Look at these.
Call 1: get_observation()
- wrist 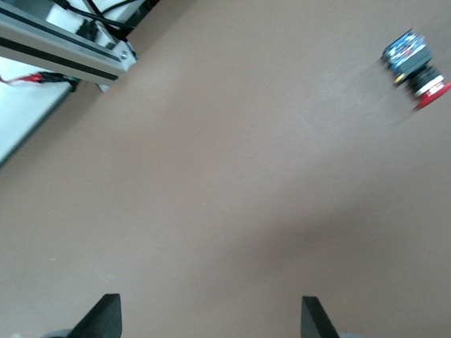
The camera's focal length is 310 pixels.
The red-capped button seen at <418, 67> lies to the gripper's right.
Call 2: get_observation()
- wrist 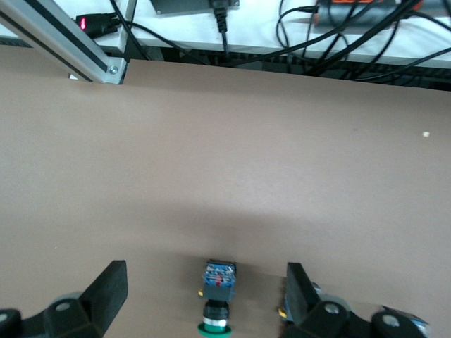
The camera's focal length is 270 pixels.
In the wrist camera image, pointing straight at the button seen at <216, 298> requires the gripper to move down.
